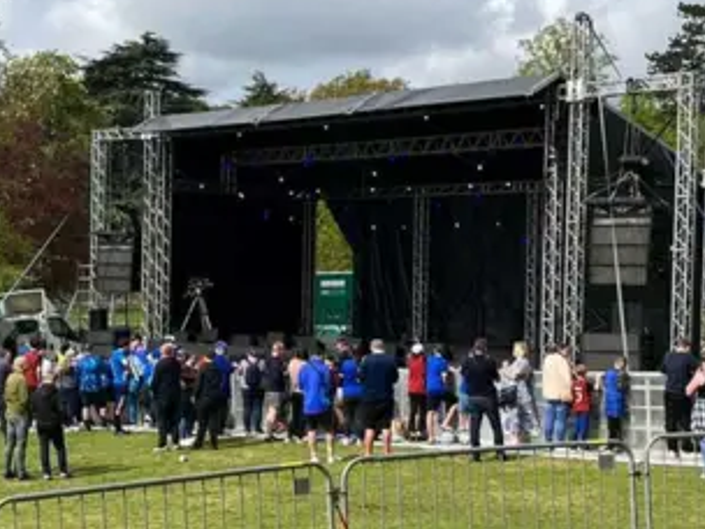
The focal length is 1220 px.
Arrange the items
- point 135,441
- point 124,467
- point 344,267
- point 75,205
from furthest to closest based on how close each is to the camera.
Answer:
point 75,205, point 344,267, point 135,441, point 124,467

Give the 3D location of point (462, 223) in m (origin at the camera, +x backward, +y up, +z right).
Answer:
(-28.56, 0.95, 2.59)

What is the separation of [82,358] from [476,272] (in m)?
11.9

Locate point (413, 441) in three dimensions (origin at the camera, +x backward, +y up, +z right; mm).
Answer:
(-16669, -2426, 843)

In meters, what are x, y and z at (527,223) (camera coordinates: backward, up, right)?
(-25.89, 0.86, 3.73)

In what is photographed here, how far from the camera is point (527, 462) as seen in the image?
10.9 meters

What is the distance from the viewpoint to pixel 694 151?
18.9 meters

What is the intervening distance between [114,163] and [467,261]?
8.35m

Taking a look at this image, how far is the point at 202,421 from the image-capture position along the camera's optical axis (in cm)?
1585

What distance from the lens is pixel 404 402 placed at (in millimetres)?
17457

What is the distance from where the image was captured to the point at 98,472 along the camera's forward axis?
45.9 ft

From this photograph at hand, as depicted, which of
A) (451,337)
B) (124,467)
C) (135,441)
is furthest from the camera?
(451,337)

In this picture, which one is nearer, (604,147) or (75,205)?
(604,147)

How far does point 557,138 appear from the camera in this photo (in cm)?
2056

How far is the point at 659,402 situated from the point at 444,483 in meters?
5.52

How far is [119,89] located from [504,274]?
1307 inches

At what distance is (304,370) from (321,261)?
30.0m

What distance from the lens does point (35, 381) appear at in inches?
567

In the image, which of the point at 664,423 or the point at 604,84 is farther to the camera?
the point at 604,84

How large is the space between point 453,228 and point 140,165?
24.5ft

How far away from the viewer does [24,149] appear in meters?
49.7

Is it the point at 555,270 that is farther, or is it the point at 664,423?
the point at 555,270

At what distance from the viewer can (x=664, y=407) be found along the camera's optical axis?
578 inches
